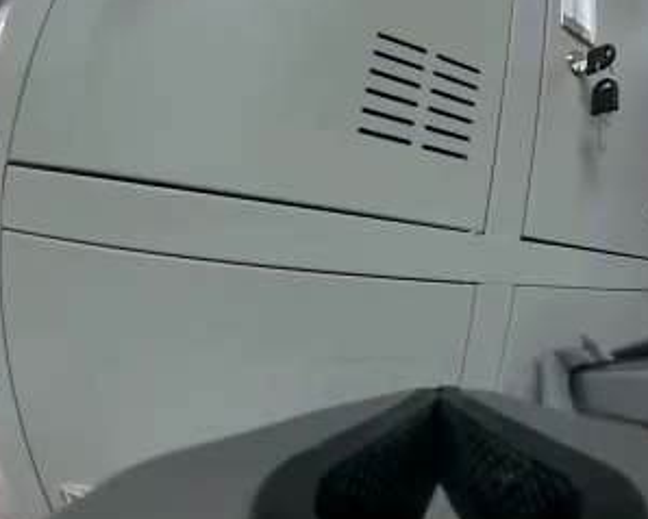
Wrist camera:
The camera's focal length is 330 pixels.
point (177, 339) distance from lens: 16.4 cm
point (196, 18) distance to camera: 14.2 cm
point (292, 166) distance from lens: 15.9 cm
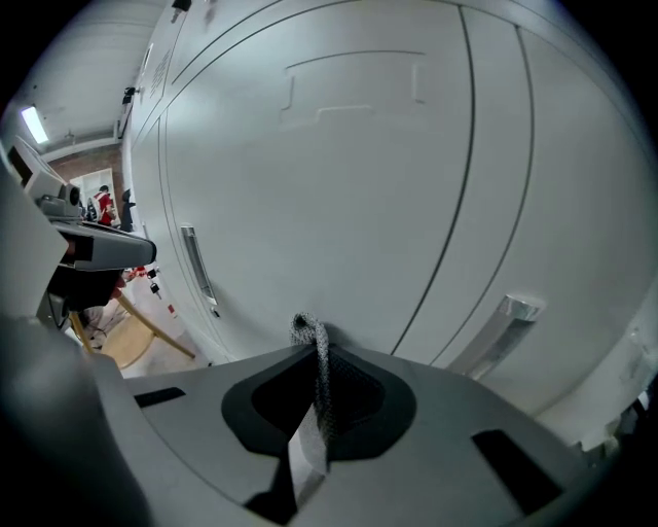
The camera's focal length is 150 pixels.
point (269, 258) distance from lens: 10.1 cm
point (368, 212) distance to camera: 6.6 cm
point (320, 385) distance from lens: 9.4 cm
